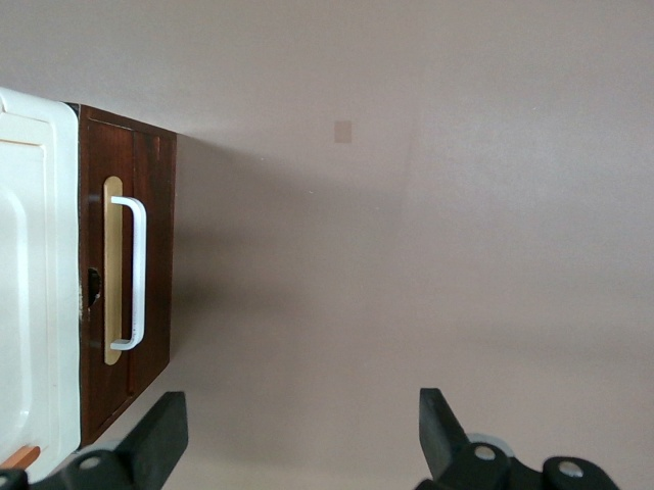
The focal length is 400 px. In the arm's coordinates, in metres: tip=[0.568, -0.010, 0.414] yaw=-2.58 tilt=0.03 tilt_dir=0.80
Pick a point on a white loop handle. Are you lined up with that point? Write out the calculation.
White loop handle: at (137, 275)
Where the gripper would land: (328, 236)
Gap right in the picture ≈ -0.203 m
Gap up in the picture ≈ -0.017 m
Picture right, in the arm's axes = (cos(yaw), sin(yaw)) = (cos(-2.58), sin(-2.58)) = (-0.846, -0.533)
Picture up, in the arm's axes = (-sin(yaw), cos(yaw)) = (0.533, -0.846)
Move = gap right × picture right + gap up × picture up = -0.203 × (-0.846, -0.533) + (-0.017) × (0.533, -0.846) = (0.163, 0.123) m
Target = tip + move = (0.568, -0.010) + (0.163, 0.123) = (0.731, 0.113) m
Length of the move = √(0.163² + 0.123²) = 0.204 m
Lined up (within 0.02 m)? 0.204 ≥ 0.02, so no
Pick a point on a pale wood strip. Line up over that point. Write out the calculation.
Pale wood strip: at (112, 271)
Where the gripper would land: (328, 236)
Gap right in the picture ≈ -0.227 m
Gap up in the picture ≈ -0.012 m
Picture right, in the arm's axes = (cos(yaw), sin(yaw)) = (cos(-2.58), sin(-2.58)) = (-0.846, -0.533)
Picture up, in the arm's axes = (-sin(yaw), cos(yaw)) = (0.533, -0.846)
Move = gap right × picture right + gap up × picture up = -0.227 × (-0.846, -0.533) + (-0.012) × (0.533, -0.846) = (0.186, 0.131) m
Target = tip + move = (0.568, -0.010) + (0.186, 0.131) = (0.754, 0.121) m
Length of the move = √(0.186² + 0.131²) = 0.228 m
Lined up to begin with (within 0.02 m)? 0.228 ≥ 0.02, so no
